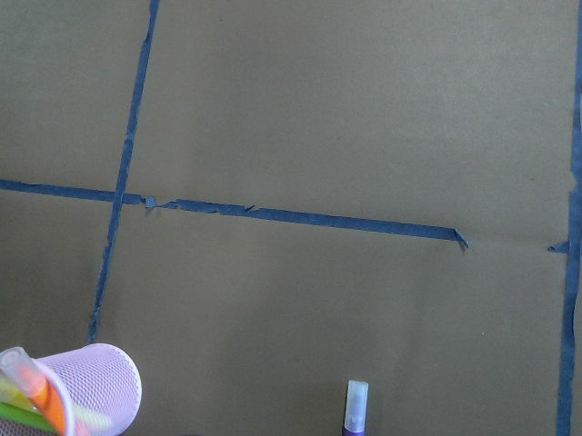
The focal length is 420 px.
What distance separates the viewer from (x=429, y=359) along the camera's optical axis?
0.34m

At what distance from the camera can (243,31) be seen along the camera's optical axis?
40.8 cm

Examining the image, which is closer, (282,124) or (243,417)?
(243,417)

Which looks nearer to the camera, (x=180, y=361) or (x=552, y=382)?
(x=552, y=382)

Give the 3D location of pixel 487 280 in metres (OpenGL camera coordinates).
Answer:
(0.158, -0.051, -0.338)

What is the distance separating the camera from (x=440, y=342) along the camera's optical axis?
13.26 inches

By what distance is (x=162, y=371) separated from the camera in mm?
371

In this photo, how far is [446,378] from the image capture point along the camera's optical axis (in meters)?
0.33

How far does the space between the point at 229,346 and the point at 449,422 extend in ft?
0.61

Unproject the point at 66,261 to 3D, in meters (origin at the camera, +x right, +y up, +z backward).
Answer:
(-0.215, -0.043, -0.402)

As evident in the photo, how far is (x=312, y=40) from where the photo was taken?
0.40m

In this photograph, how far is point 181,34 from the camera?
1.376 feet

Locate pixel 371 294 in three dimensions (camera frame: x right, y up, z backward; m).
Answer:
(0.066, -0.065, -0.351)

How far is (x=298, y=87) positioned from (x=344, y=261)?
0.17 m

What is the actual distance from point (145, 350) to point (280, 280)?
13.8 centimetres

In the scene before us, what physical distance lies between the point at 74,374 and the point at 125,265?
10.8 centimetres

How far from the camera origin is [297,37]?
1.306ft

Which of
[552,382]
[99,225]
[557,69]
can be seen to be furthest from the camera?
[99,225]

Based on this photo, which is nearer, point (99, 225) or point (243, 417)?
point (243, 417)

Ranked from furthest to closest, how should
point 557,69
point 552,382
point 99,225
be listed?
point 99,225 > point 557,69 > point 552,382

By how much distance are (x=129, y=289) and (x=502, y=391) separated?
1.068ft

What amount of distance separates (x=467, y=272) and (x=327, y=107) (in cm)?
18.6

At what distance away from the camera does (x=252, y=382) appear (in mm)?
356
